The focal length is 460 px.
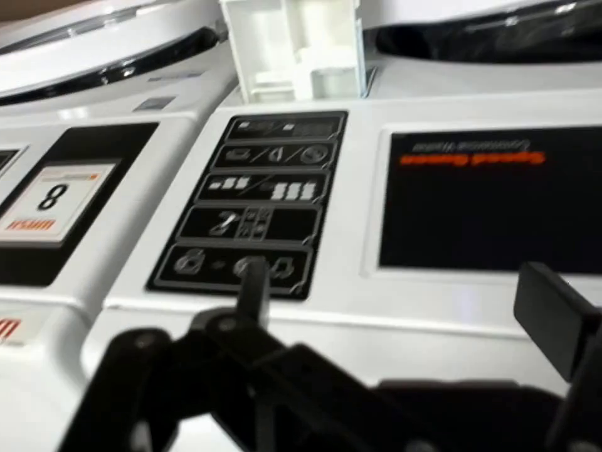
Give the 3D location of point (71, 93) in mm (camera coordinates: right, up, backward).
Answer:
(-279, 161, -561)

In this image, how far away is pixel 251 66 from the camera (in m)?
0.445

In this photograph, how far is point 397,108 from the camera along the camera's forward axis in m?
0.390

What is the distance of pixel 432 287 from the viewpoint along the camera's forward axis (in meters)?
0.252

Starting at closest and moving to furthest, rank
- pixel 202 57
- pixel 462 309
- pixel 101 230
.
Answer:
pixel 462 309 → pixel 101 230 → pixel 202 57

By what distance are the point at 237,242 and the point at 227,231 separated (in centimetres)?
1.4

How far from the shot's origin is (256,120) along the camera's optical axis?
415 millimetres

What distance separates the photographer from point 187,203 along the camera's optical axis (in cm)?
34.4

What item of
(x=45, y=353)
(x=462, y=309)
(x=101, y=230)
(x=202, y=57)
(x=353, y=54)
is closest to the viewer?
(x=462, y=309)

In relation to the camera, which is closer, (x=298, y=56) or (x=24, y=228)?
(x=24, y=228)

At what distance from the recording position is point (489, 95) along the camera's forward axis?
0.379 m

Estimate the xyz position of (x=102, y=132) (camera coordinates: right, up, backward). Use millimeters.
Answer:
(-192, 90, -447)

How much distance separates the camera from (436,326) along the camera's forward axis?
233 millimetres

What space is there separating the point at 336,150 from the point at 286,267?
0.122 metres

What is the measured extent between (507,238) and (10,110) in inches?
21.96

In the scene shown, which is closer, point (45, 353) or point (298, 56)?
point (45, 353)

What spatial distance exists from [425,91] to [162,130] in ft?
0.803

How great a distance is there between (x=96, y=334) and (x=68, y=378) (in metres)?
0.044

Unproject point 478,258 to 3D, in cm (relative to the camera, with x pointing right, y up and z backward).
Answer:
(10.0, -1.9, -26.0)

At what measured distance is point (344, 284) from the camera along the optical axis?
26.4 cm

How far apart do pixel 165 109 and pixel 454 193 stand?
0.301 metres

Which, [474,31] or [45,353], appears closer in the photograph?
[45,353]

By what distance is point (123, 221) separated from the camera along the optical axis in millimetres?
347
